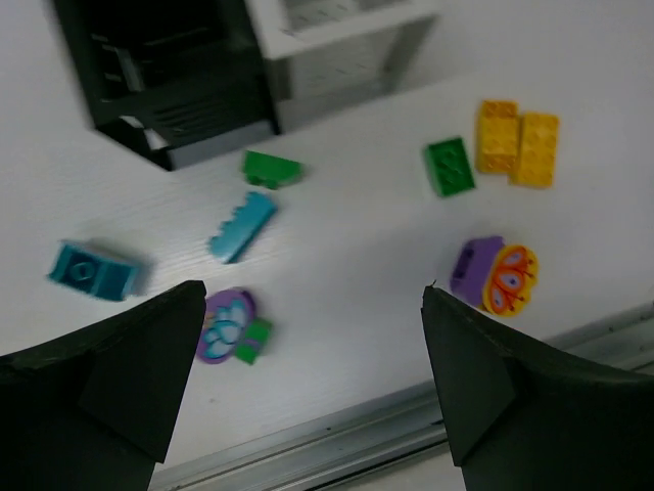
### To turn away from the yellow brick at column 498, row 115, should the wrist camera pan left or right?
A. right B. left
B

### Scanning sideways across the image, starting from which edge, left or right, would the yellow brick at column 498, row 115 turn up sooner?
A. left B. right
B

